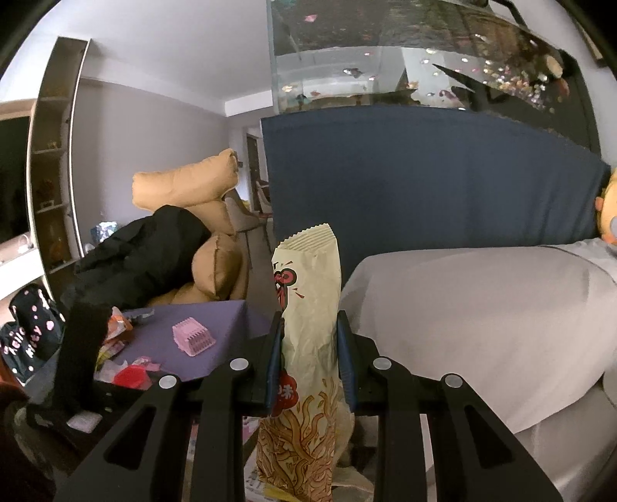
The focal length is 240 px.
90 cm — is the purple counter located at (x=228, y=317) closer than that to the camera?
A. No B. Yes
B. Yes
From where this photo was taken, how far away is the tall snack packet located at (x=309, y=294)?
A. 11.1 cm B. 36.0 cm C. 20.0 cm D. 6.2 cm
A. 11.1 cm
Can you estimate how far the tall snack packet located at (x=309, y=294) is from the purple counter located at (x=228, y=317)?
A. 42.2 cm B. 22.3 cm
A. 42.2 cm
